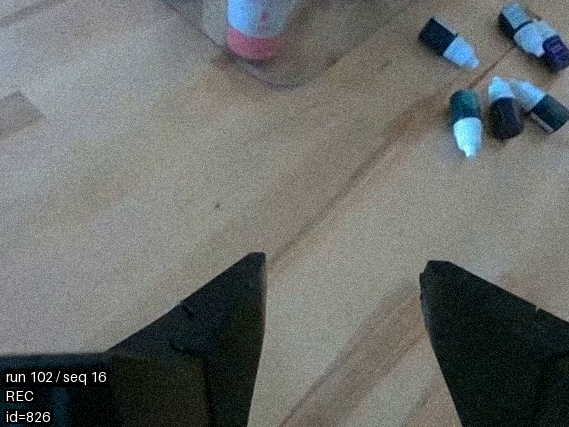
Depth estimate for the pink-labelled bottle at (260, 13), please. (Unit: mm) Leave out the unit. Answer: 229
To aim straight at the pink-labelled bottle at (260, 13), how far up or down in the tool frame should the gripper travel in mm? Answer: up 75
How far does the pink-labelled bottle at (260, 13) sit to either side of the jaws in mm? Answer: left 39
